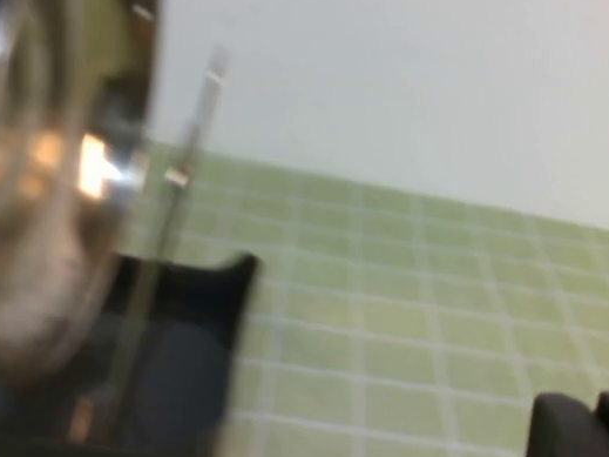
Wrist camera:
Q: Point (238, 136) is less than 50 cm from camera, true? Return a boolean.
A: False
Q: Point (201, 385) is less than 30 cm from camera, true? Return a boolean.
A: False
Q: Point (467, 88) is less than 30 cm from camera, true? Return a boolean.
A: False
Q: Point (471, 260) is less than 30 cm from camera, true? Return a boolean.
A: False
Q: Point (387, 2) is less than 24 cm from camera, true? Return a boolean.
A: False
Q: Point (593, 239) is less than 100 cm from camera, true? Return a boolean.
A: True
